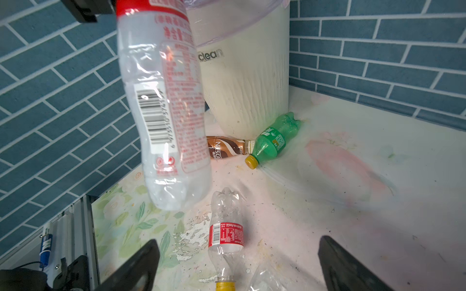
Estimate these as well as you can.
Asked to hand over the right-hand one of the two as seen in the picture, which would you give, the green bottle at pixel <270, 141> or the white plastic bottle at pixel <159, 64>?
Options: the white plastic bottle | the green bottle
the green bottle
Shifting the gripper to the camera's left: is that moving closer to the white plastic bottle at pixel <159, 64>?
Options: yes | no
yes
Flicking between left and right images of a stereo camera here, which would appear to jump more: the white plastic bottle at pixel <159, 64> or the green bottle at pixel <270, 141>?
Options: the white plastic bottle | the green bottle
the white plastic bottle
